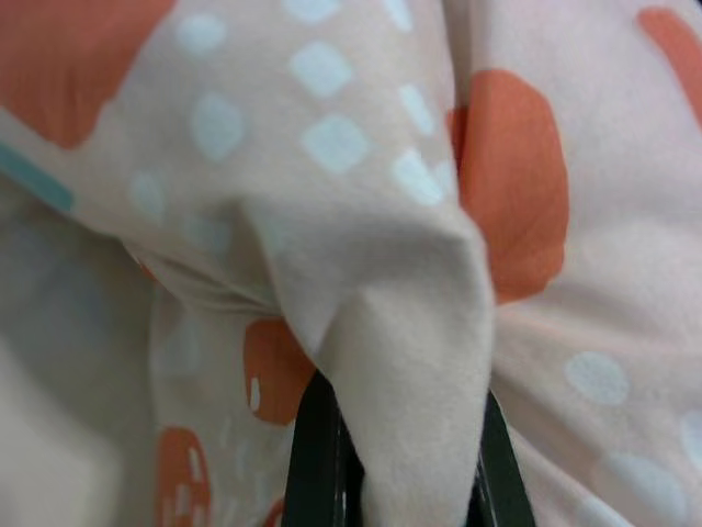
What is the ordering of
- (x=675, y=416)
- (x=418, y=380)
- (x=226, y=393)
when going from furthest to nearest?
(x=226, y=393) → (x=675, y=416) → (x=418, y=380)

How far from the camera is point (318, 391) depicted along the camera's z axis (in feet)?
0.227

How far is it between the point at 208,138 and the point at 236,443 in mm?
85

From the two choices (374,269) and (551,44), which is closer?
(374,269)

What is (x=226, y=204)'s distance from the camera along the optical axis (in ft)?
0.221

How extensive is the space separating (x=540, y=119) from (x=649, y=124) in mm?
24

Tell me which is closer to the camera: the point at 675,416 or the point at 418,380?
the point at 418,380

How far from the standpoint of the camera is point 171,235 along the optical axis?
0.078 m

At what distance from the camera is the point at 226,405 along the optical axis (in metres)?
0.119

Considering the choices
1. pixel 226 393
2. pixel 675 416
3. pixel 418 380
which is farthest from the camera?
pixel 226 393

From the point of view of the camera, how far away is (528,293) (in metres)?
0.090

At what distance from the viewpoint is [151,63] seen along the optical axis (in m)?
0.069

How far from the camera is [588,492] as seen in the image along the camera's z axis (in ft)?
0.271

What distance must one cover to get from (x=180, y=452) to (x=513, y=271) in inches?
4.41

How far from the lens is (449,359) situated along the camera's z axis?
0.062 meters

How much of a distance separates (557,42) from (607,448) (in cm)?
7.8

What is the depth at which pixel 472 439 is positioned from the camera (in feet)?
0.200

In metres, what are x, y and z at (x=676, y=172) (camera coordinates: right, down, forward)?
(0.066, -0.018, 0.091)

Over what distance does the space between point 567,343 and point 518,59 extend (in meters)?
0.056

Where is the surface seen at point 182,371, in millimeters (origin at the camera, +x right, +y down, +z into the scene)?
(-50, 33, 132)

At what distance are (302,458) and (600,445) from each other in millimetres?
57

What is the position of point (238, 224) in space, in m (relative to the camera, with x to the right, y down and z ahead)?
(-0.017, -0.005, 0.068)

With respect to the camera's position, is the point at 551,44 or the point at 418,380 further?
the point at 551,44
